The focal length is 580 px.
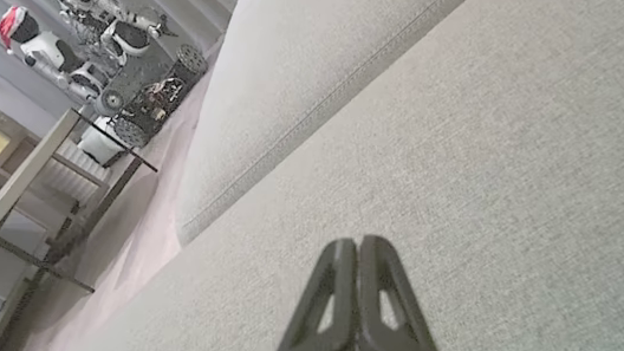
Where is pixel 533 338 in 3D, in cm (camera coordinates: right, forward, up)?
(7.7, 19.3, -5.6)

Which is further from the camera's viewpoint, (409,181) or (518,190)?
(409,181)

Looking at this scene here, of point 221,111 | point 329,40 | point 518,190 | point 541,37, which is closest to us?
point 518,190

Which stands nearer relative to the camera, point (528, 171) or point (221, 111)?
point (528, 171)

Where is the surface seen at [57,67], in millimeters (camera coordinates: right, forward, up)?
(-1538, 3676, 648)

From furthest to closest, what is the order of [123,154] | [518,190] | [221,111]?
[123,154], [221,111], [518,190]

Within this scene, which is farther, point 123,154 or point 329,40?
point 123,154

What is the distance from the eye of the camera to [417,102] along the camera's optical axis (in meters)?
0.359

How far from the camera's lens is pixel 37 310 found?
280.7 centimetres

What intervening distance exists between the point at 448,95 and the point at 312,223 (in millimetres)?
112

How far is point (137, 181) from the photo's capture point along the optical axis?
2948 millimetres

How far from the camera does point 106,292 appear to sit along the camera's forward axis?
6.960 ft

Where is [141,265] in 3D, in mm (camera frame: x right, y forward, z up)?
(-577, 2007, -307)

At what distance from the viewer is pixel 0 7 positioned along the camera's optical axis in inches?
152.06

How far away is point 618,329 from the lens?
17.4cm

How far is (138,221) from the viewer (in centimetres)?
242.5

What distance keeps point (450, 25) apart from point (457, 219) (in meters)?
0.211

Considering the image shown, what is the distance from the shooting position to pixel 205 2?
3.856 m

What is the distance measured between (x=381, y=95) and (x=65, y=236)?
2960 mm

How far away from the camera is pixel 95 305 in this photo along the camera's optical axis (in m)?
2.140

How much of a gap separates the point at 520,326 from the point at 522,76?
0.142 metres

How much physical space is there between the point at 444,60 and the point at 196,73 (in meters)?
3.273

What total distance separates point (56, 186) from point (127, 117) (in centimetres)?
61.1
